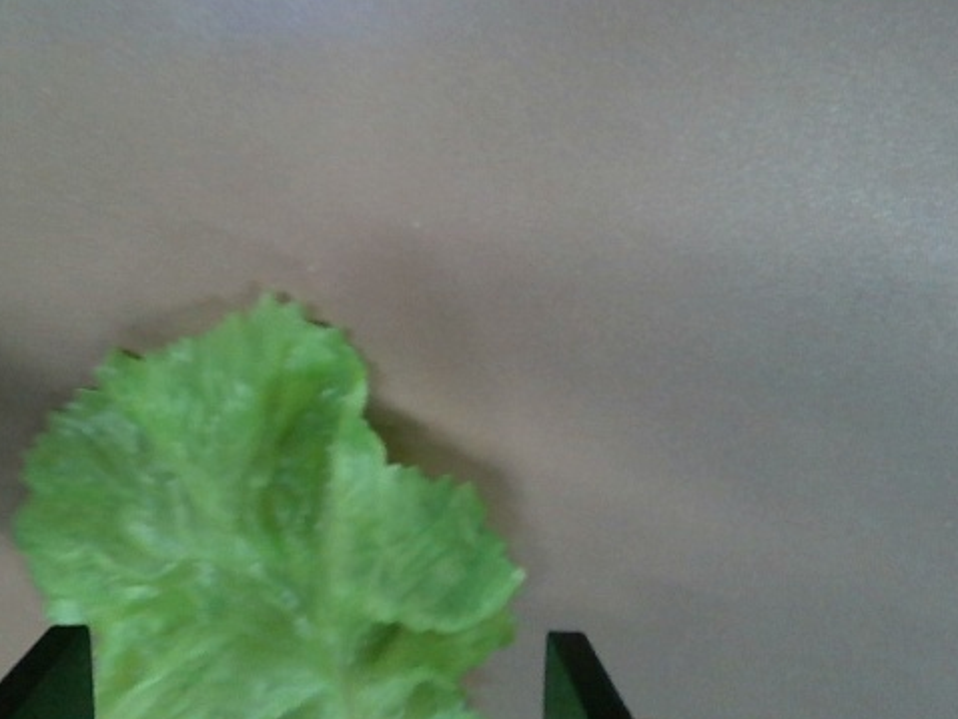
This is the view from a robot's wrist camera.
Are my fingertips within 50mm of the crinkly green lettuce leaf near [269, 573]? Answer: Yes.
